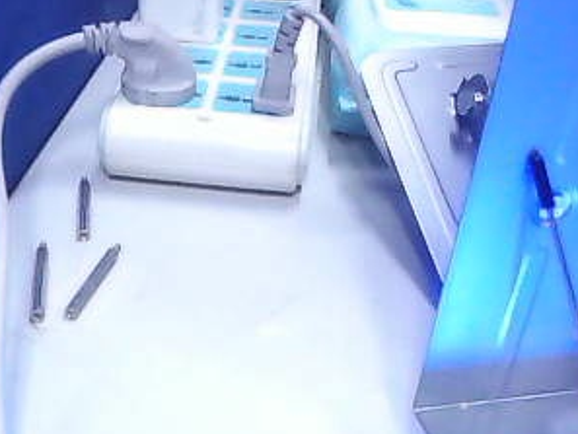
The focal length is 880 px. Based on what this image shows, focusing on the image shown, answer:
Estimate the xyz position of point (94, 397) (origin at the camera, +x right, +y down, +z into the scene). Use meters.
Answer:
(-0.065, 0.061, 0.289)

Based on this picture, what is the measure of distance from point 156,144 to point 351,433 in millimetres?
178

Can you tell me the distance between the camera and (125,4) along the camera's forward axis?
593 mm

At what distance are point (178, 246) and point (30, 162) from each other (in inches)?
3.87

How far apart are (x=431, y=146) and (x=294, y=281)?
0.083 m

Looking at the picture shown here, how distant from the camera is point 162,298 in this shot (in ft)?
1.116

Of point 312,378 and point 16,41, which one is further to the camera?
point 16,41

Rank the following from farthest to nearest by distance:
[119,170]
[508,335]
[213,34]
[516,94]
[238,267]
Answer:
[213,34], [119,170], [238,267], [508,335], [516,94]

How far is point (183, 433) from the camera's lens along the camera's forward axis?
0.916ft

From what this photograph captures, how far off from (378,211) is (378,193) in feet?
0.053

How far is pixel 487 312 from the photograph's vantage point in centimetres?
27.7

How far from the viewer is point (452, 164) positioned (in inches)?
15.00

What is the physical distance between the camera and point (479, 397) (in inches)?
11.56

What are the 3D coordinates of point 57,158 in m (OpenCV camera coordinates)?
(-0.113, -0.029, 0.428)

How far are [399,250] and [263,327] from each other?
82mm

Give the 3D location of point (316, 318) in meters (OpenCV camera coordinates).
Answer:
(0.011, 0.039, 0.338)

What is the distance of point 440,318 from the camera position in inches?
10.99

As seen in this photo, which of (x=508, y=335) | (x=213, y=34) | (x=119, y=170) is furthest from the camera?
(x=213, y=34)

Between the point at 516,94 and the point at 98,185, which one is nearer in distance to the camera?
the point at 516,94

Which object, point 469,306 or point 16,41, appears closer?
point 469,306

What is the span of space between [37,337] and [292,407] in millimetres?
97

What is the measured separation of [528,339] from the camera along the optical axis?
284mm

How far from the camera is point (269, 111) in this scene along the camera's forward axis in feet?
1.373
